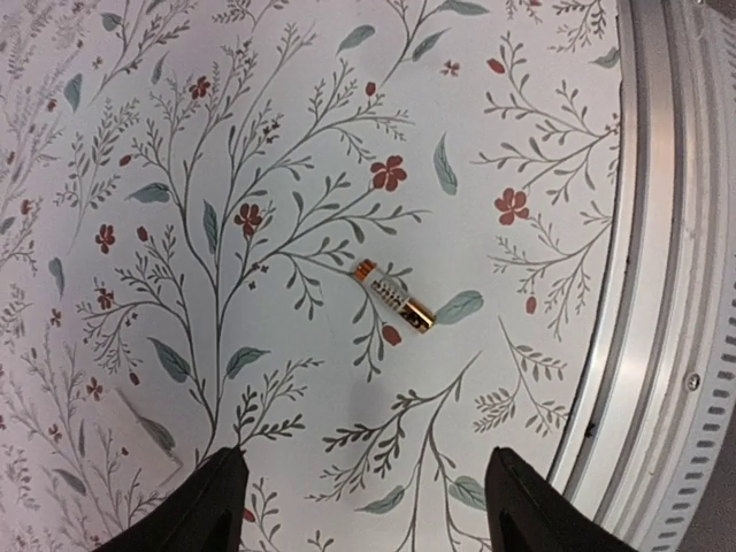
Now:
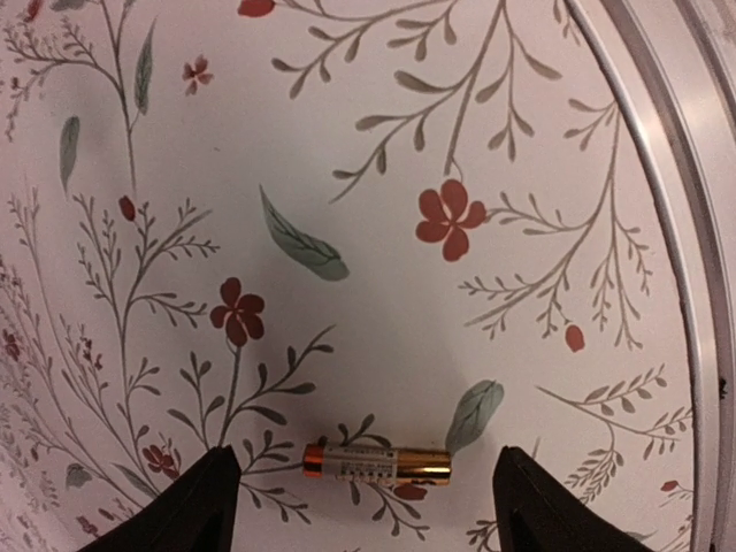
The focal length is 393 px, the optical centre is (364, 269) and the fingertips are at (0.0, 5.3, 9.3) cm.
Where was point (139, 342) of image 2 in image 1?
[316, 146]
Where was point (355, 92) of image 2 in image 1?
[510, 131]
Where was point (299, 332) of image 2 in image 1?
[411, 202]
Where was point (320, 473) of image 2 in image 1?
[364, 277]
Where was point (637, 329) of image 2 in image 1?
[563, 328]
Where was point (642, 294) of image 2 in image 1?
[574, 311]
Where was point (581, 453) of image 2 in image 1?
[495, 384]
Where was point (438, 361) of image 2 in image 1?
[463, 264]
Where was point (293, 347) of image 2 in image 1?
[402, 207]
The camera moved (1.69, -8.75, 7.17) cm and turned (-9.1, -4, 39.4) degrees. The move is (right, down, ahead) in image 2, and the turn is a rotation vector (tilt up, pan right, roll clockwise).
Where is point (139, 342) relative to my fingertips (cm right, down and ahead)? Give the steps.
Same point in image 1: (316, 146)
Lens distortion: significant, but it mostly cancels in the depth
Corrected for the turn = (316, 146) rotated by (9.1, 4, -39.4) degrees = (249, 134)
Disparity in y = 134 - 342 = -208 px
Pixels from centre = 134 - 269 = -135 px
Depth = (focal length * move down - pixels from centre * move ahead) / disparity = (393 * (-8.75) - (-135) * 7.17) / (-208) = (-3438.75 - (-967.95)) / (-208) = -2470.8 / (-208) = 11.9 cm
Right of the camera: about -7.8 cm
Down from the camera: about 2.5 cm
From the fingertips = (right, down, depth) - fingertips = (-7.8, 2.5, 11.9) - (0.0, 5.3, 9.3) = (-7.8, -2.8, 2.6) cm
Would the fingertips close on that exact spot? no
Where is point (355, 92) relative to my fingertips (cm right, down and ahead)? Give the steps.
Same point in image 1: (510, 131)
Lens distortion: too large to triangulate
Depth: about 9.2 cm
Right of the camera: about -0.2 cm
Down from the camera: about -4.5 cm
From the fingertips = (right, down, depth) - fingertips = (-0.2, -4.5, 9.2) - (0.0, 5.3, 9.3) = (-0.2, -9.8, -0.1) cm
Would the fingertips close on that exact spot? no
